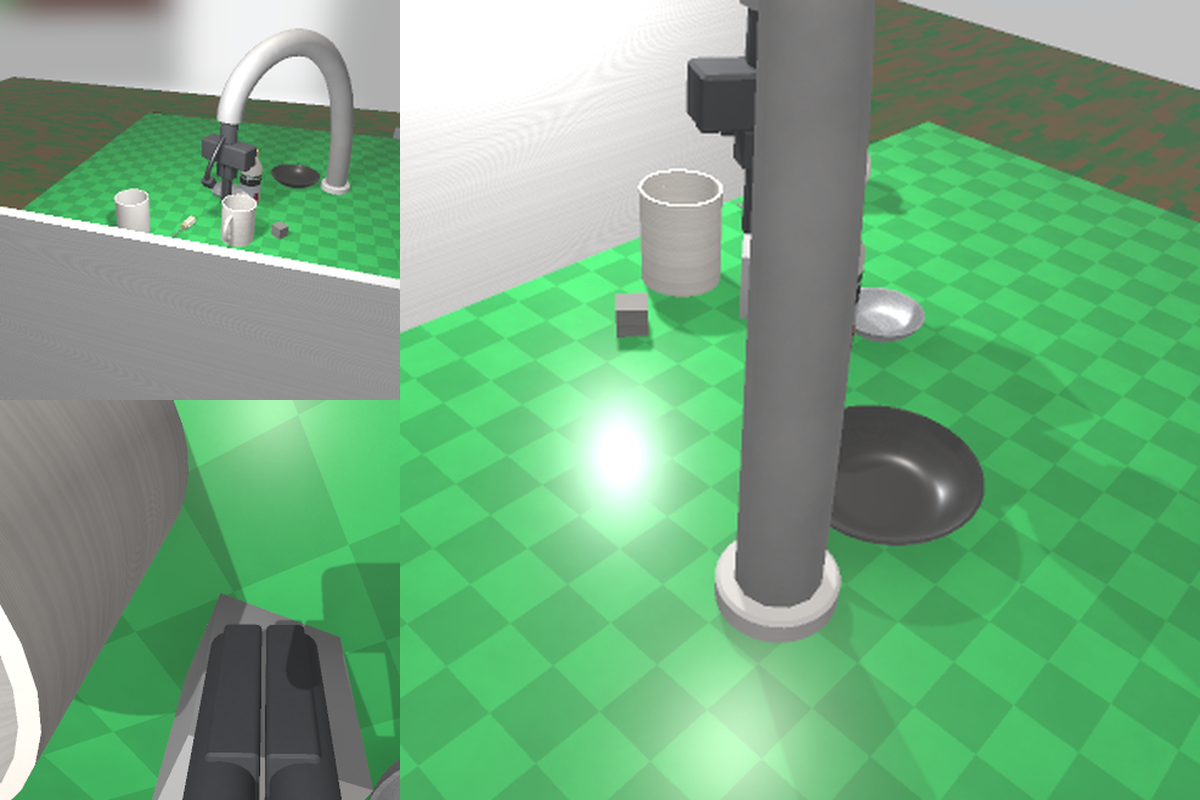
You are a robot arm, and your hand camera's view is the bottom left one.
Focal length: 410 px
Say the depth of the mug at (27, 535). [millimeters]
~54 millimeters
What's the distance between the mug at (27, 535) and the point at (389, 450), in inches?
~4.6 inches
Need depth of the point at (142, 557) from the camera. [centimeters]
~9.9 centimeters
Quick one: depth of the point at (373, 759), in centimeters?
~20.2 centimeters
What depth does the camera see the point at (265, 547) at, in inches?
~6.0 inches
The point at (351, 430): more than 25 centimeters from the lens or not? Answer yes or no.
no
